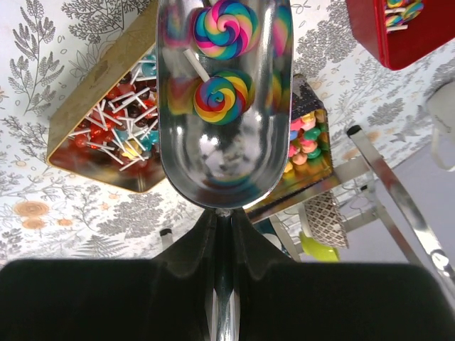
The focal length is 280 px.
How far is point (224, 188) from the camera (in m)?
0.124
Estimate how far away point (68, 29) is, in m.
0.215
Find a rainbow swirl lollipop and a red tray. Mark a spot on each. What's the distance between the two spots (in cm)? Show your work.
Rainbow swirl lollipop: at (226, 32), depth ≈ 11.4 cm
Red tray: at (397, 49), depth ≈ 28.2 cm
Offset in the image plane ≈ 18.6 cm
Depth offset = 28.2 - 11.4 = 16.8 cm
Straight-line distance = sqrt(offset in the image plane^2 + depth offset^2) = sqrt(18.6^2 + 16.8^2) = 25.1 cm
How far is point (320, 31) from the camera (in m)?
0.281
